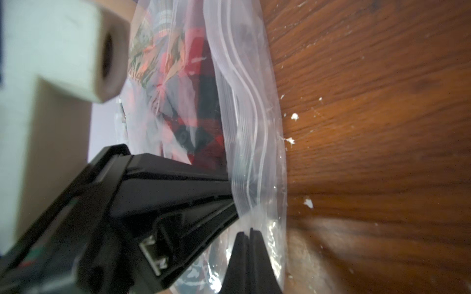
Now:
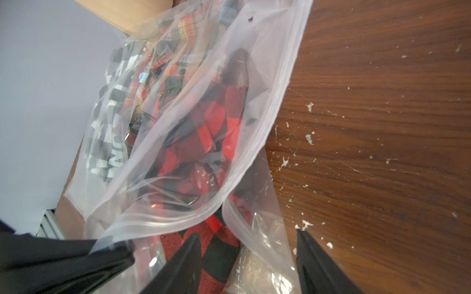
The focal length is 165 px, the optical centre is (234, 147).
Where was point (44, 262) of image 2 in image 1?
moved
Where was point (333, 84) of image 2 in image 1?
out of view
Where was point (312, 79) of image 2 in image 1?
out of view
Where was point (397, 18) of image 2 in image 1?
out of view
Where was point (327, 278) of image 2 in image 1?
on the gripper
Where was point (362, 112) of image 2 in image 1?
out of view
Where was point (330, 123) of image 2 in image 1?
out of view
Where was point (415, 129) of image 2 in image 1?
out of view
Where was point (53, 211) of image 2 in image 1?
hidden
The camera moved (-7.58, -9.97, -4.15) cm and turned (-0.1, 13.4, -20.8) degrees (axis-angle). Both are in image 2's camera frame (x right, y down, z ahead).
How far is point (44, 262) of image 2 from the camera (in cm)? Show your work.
Match in image 1: it moved, so can't triangulate
Depth ≈ 9.6 cm
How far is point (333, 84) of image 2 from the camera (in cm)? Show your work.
Match in image 1: out of view, so can't triangulate
Depth ≈ 20.3 cm
